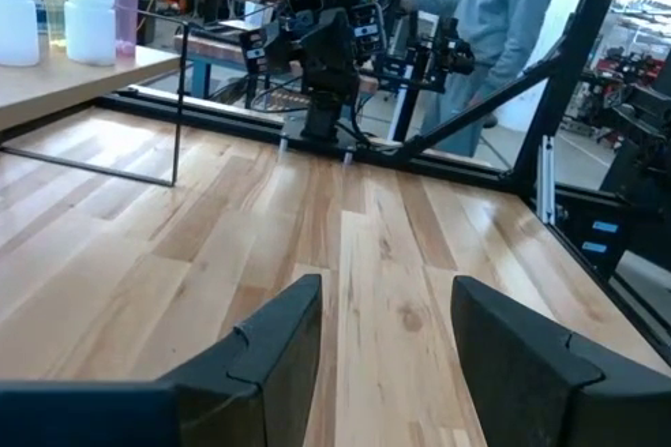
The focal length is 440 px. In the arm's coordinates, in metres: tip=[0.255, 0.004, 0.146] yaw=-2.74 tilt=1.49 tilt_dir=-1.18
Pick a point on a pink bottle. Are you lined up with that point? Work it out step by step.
Pink bottle: at (126, 6)
Spot straight below the gripper: below the image
Gap right in the image ≈ -0.218 m
Gap up in the image ≈ 0.323 m
Image right, in the arm's axes = (cos(yaw), sin(yaw)) = (cos(-2.74), sin(-2.74)) = (-0.920, -0.391)
Image up, in the arm's axes = (-sin(yaw), cos(yaw)) = (0.391, -0.920)
Move = gap right × image right + gap up × image up = -0.218 × (-0.920, -0.391) + 0.323 × (0.391, -0.920) = (0.327, -0.212) m
Target = tip + move = (0.255, 0.004) + (0.327, -0.212) = (0.582, -0.208) m
Length of the move = √(0.327² + (-0.212)²) = 0.390 m
Lined up (within 0.02 m)? 0.390 ≥ 0.02, so no
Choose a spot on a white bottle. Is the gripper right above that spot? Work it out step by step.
White bottle: at (2, 4)
Spot straight below the gripper: below the image
Gap right in the image ≈ -0.244 m
Gap up in the image ≈ 0.214 m
Image right, in the arm's axes = (cos(yaw), sin(yaw)) = (cos(-2.74), sin(-2.74)) = (-0.920, -0.391)
Image up, in the arm's axes = (-sin(yaw), cos(yaw)) = (0.391, -0.920)
Move = gap right × image right + gap up × image up = -0.244 × (-0.920, -0.391) + 0.214 × (0.391, -0.920) = (0.308, -0.101) m
Target = tip + move = (0.255, 0.004) + (0.308, -0.101) = (0.563, -0.097) m
Length of the move = √(0.308² + (-0.101)²) = 0.324 m
Lined up (within 0.02 m)? 0.324 ≥ 0.02, so no
